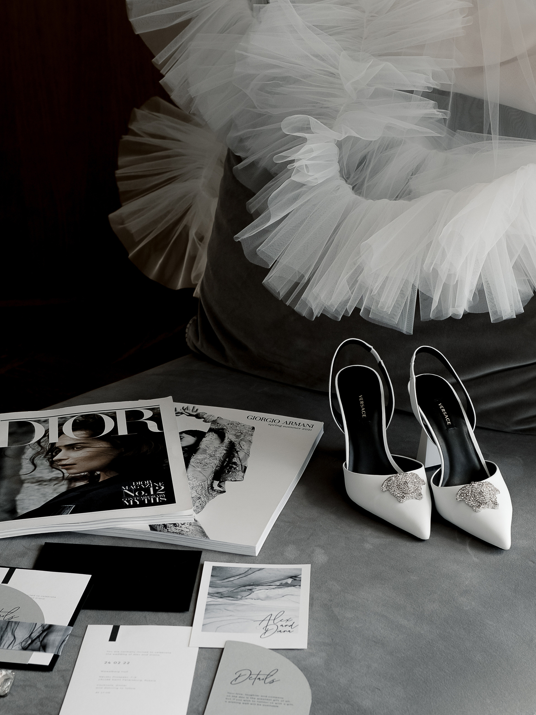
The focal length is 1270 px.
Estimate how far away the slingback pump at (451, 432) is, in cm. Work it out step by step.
Edges: (428, 346), (483, 540)
True size ~ 22.4 cm
Size in the image = sqrt((483 - 428)**2 + (540 - 346)**2) = 202 px
Depth = focal length * true size / size in the image = 1270 * 22.4 / 202 = 140.8 cm
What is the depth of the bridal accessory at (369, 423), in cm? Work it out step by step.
Edges: (352, 338), (396, 526)
True size ~ 21.9 cm
Size in the image = sqrt((396 - 352)**2 + (526 - 338)**2) = 193 px
Depth = focal length * true size / size in the image = 1270 * 21.9 / 193 = 144.1 cm
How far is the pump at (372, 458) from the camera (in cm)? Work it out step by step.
Edges: (353, 338), (398, 527)
True size ~ 22.0 cm
Size in the image = sqrt((398 - 353)**2 + (527 - 338)**2) = 194 px
Depth = focal length * true size / size in the image = 1270 * 22.0 / 194 = 144.0 cm
